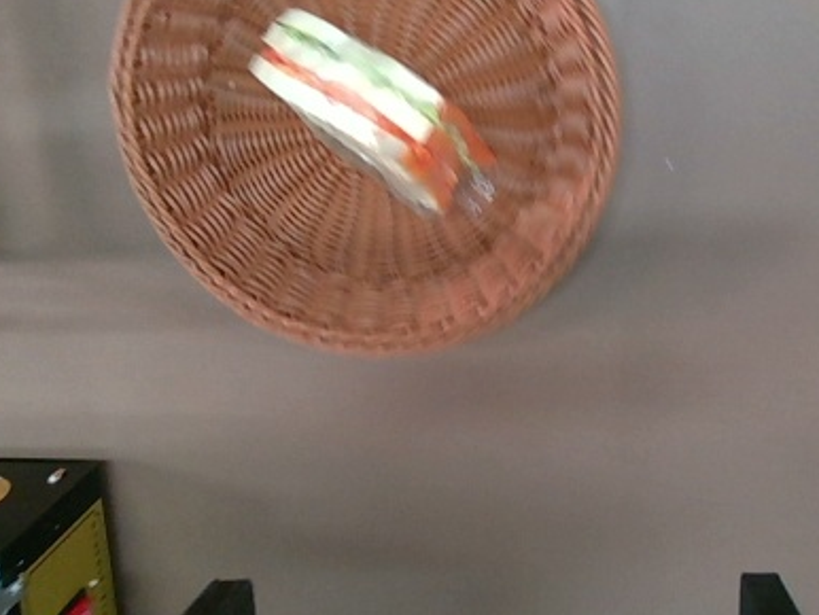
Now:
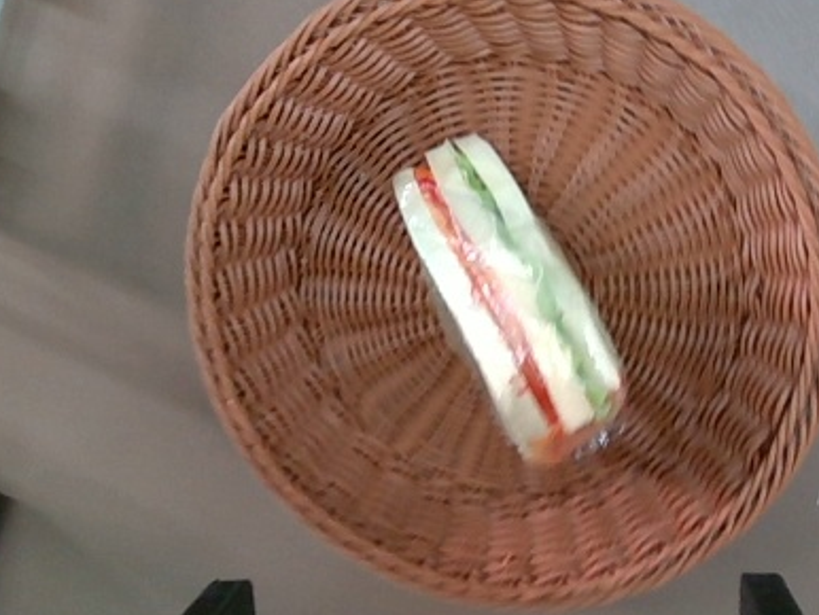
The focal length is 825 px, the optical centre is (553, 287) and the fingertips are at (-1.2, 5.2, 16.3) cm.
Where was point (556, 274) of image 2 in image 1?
[378, 61]
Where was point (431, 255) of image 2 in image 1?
[293, 94]
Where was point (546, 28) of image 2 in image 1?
out of view
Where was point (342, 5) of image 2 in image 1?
out of view
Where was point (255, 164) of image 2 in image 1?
[150, 104]
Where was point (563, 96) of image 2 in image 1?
out of view
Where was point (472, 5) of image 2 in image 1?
out of view
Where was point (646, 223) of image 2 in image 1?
[441, 18]
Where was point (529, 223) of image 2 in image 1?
[348, 42]
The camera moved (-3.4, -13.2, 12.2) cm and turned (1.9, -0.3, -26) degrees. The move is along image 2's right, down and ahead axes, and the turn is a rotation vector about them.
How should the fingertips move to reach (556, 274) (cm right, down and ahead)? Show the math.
Match in image 1: (378, 61)
Lens distortion: small
Without the rotation = (378, 61) rotated by (-1.9, 0.3, 26) degrees = (493, 37)
Shift in y = 37 - 274 = -237 px
Pixels from centre = 37 - 287 = -250 px
Depth = (focal length * move down - pixels from centre * move ahead) / shift = (825 * (-13.2) - (-250) * 12.2) / (-237) = (-10890 - (-3050)) / (-237) = -7840 / (-237) = 33.1 cm
Right of the camera = (x - centre x) * depth / focal length = (556 - 553) * 33.1 / 825 = 0.1 cm
Down from the camera = (y - centre y) * depth / focal length = (274 - 287) * 33.1 / 825 = -0.5 cm
From the fingertips = (right, down, depth) - fingertips = (0.1, -0.5, 33.1) - (-1.2, 5.2, 16.3) = (1.3, -5.7, 16.8) cm
Between the fingers? no
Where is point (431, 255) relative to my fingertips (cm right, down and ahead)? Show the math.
Match in image 1: (293, 94)
Lens distortion: small
Without the rotation = (293, 94) rotated by (-1.9, 0.3, 26) degrees = (404, 30)
Shift in y = 30 - 255 = -225 px
Pixels from centre = 30 - 287 = -257 px
Depth = (focal length * move down - pixels from centre * move ahead) / shift = (825 * (-13.2) - (-257) * 12.2) / (-225) = (-10890 - (-3135.4)) / (-225) = -7754.6 / (-225) = 34.5 cm
Right of the camera = (x - centre x) * depth / focal length = (431 - 553) * 34.5 / 825 = -5.1 cm
Down from the camera = (y - centre y) * depth / focal length = (255 - 287) * 34.5 / 825 = -1.3 cm
From the fingertips = (right, down, depth) - fingertips = (-5.1, -1.3, 34.5) - (-1.2, 5.2, 16.3) = (-3.9, -6.5, 18.2) cm
Between the fingers? no
